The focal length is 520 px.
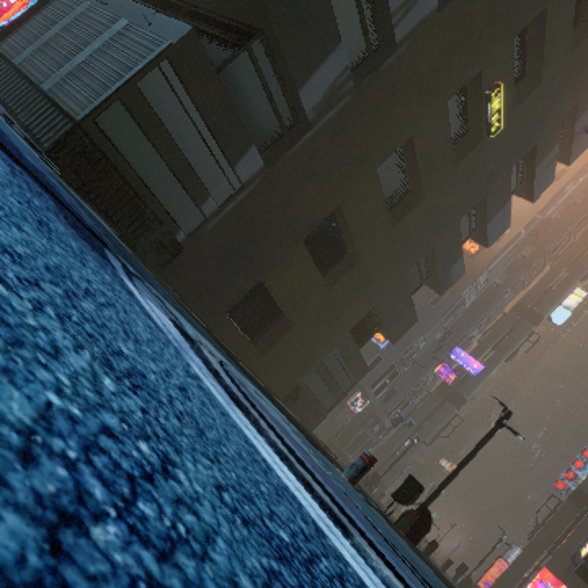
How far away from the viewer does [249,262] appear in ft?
44.8

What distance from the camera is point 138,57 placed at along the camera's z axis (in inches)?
346

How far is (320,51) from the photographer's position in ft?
36.6

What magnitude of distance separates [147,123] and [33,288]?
29.7 ft

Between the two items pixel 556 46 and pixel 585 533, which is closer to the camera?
pixel 556 46

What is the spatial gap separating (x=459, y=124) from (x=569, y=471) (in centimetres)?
3040

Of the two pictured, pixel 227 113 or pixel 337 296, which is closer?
pixel 227 113

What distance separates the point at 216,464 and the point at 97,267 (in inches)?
59.1

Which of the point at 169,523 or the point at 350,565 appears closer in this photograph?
the point at 169,523

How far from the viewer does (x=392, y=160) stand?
1647 centimetres

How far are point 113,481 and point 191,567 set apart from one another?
158 mm

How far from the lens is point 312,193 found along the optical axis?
13.8 m

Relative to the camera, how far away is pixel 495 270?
122ft

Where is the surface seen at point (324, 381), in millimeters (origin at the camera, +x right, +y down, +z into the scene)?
(1018, 3235, 20862)

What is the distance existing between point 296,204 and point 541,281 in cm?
3747

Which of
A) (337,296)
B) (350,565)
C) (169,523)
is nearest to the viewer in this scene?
(169,523)

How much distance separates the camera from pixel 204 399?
2.19 metres

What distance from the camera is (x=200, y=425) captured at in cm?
163

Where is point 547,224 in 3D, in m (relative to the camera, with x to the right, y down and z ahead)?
(16.87, -4.95, 37.51)

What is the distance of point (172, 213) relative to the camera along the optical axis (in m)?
11.0

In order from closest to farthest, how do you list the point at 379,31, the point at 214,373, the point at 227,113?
the point at 214,373, the point at 227,113, the point at 379,31

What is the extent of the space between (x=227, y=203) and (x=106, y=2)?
204 inches

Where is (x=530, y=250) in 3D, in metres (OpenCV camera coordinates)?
(17.36, -3.53, 41.63)
